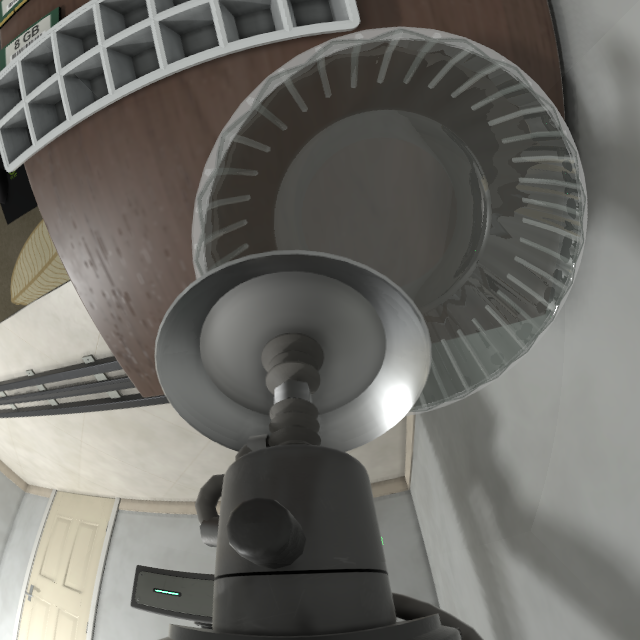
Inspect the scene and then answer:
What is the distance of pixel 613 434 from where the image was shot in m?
0.183

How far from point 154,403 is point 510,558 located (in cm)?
121.9

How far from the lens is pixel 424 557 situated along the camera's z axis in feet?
3.890

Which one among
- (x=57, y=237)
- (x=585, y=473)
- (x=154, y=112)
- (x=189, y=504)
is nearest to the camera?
(x=154, y=112)

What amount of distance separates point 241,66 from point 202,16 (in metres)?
0.042

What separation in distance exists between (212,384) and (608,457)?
0.345 metres

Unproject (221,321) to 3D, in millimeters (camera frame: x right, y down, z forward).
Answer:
(-37, 1, 113)

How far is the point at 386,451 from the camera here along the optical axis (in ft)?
4.670

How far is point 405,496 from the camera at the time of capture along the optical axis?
4.935ft

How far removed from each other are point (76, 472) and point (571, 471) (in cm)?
249.9

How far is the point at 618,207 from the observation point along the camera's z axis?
0.150m

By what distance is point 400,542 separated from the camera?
1.288 meters

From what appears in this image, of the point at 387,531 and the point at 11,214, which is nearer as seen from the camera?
the point at 11,214

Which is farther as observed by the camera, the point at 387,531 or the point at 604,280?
the point at 387,531

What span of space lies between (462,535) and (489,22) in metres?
1.002

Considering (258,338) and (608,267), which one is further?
(608,267)

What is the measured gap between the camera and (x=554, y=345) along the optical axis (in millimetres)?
277

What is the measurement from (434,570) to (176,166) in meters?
1.647

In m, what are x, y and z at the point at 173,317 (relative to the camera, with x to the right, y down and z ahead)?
(-0.048, -0.001, 0.094)

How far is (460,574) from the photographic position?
0.667 m

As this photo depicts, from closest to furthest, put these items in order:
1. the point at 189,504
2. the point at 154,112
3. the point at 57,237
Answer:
the point at 154,112, the point at 57,237, the point at 189,504

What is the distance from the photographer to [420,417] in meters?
1.044

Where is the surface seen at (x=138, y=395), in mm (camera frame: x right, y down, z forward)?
(-725, 302, 1076)
